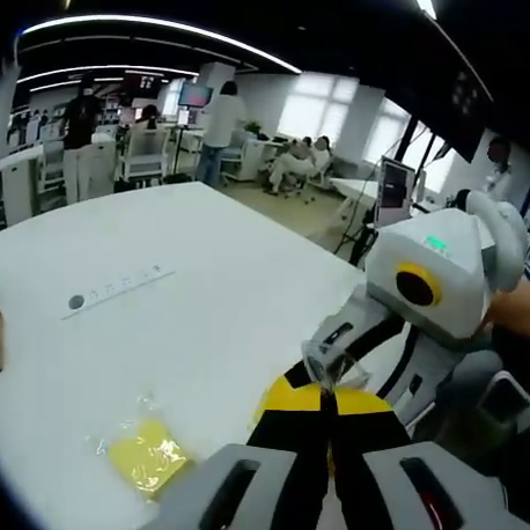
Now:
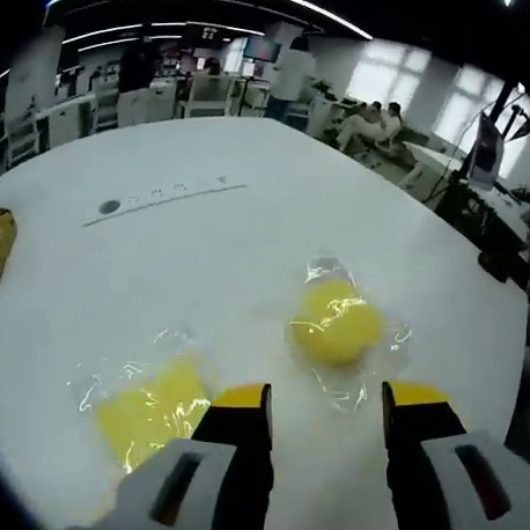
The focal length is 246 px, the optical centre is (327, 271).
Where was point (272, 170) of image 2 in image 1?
[197, 251]
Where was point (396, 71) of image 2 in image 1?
[325, 102]
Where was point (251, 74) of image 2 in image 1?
[186, 122]
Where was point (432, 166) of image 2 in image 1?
[359, 200]
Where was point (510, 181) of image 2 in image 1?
[442, 194]
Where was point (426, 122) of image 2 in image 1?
[355, 149]
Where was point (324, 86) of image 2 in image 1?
[256, 127]
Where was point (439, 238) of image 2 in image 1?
[344, 288]
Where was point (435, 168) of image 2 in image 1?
[362, 201]
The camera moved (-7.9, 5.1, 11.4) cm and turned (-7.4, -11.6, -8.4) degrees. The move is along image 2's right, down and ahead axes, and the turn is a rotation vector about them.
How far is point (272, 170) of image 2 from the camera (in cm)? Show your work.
Same point in image 1: (197, 251)
Lens distortion: too large to triangulate
Depth ~ 48.9 cm
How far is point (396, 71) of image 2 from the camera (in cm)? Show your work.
Same point in image 1: (325, 102)
Lens distortion: too large to triangulate
Depth ~ 358.1 cm
